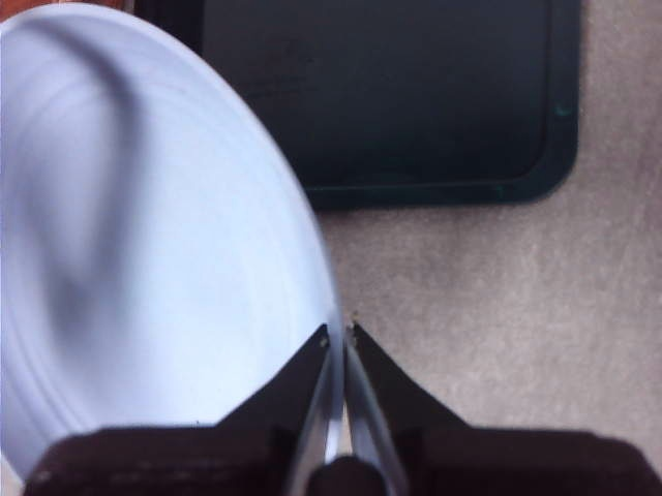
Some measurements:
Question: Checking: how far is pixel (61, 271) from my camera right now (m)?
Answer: About 0.187 m from the camera.

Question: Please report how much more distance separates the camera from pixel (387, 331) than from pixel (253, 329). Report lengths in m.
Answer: 0.084 m, approximately.

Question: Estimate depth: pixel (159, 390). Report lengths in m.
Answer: Roughly 0.179 m.

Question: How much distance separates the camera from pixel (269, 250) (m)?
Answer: It's roughly 0.148 m from the lens.

